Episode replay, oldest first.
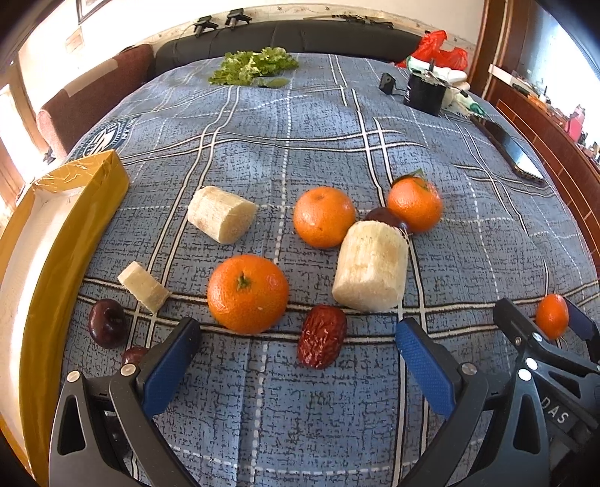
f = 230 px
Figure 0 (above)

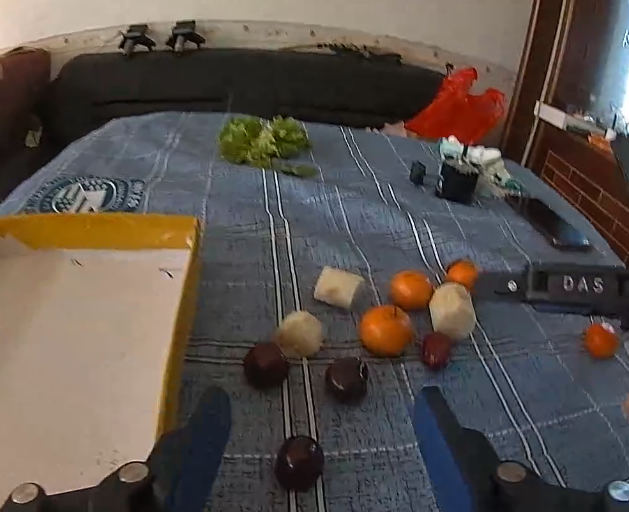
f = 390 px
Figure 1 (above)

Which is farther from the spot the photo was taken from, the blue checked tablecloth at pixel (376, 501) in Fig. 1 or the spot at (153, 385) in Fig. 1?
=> The spot at (153, 385) in Fig. 1
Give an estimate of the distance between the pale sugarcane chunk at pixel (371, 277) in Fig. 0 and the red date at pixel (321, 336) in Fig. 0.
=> Roughly 1.3 inches
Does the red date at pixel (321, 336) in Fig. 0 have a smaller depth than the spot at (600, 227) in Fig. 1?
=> Yes
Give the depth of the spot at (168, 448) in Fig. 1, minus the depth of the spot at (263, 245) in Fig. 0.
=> -2.1 inches
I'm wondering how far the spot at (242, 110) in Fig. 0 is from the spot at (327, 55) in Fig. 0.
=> Roughly 13.5 inches
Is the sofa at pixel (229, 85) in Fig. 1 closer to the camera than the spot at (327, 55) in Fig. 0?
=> No
